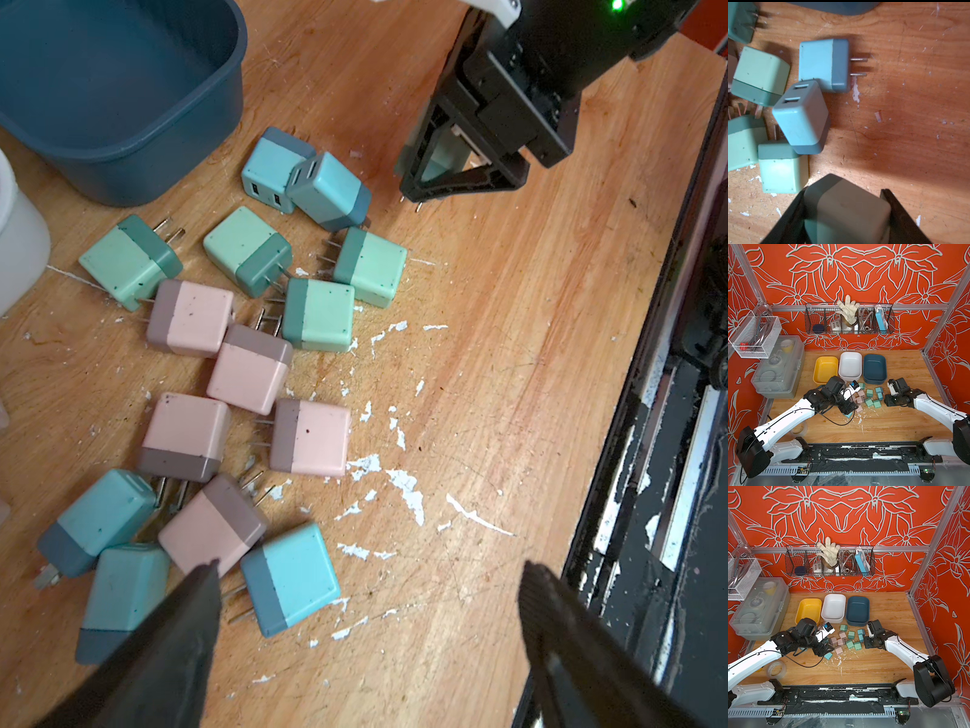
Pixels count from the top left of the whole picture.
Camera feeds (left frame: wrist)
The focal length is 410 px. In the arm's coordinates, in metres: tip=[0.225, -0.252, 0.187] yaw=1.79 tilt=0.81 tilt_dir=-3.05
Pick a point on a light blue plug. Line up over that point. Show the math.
Light blue plug: pixel (290, 580)
Spot straight below the gripper: (328, 532)
Offset right in the image ≈ -0.022 m
Offset up in the image ≈ -0.020 m
Image right, in the arm's axes = (cos(yaw), sin(yaw)) = (cos(1.79), sin(1.79)) = (-0.217, 0.976)
Image up, in the arm's axes = (-sin(yaw), cos(yaw)) = (-0.976, -0.217)
Move = offset right · image right + offset up · image up = -0.022 · (-0.217, 0.976) + (-0.020) · (-0.976, -0.217) = (0.024, -0.017) m
Target = tip + move = (0.225, -0.252) + (0.024, -0.017) = (0.249, -0.269) m
Distance to move = √(0.024² + (-0.017)²) = 0.029 m
Lined up to begin with (within 0.02 m)? 0.029 ≥ 0.02, so no
